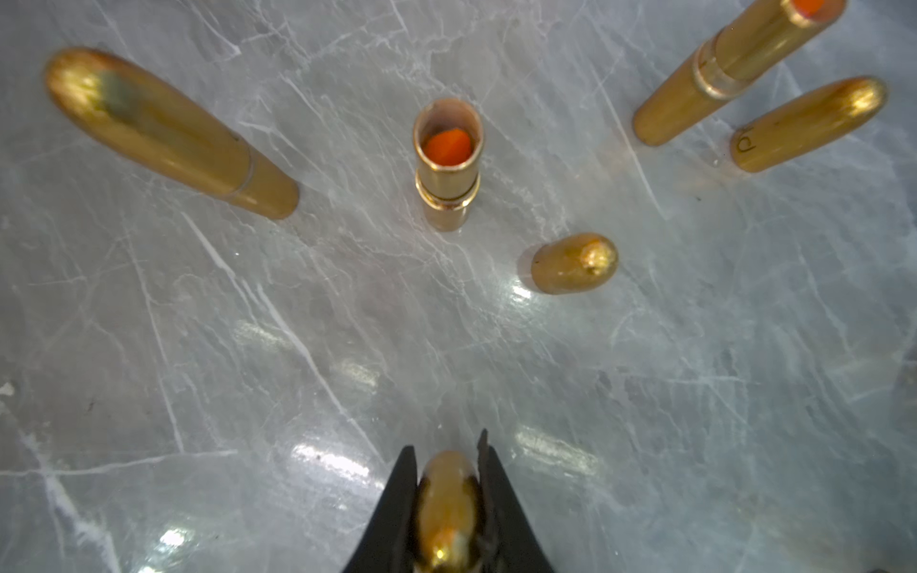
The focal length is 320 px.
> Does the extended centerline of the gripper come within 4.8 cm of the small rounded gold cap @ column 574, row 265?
no
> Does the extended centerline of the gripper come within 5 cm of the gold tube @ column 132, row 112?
no
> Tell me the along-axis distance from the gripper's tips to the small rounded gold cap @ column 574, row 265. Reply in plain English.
The remaining forward travel before the fingers are even with the small rounded gold cap @ column 574, row 265 is 2.7 cm.
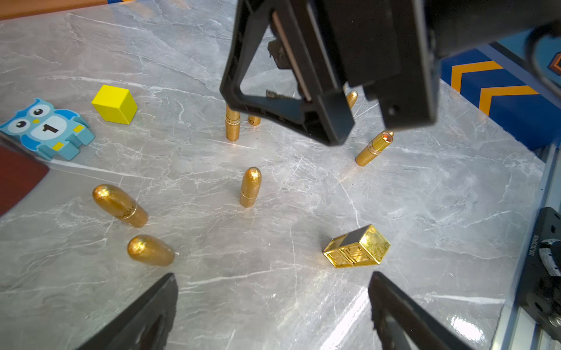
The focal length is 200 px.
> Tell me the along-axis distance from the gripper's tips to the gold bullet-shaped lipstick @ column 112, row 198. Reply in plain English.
The remaining forward travel before the fingers are even with the gold bullet-shaped lipstick @ column 112, row 198 is 6.2 cm.
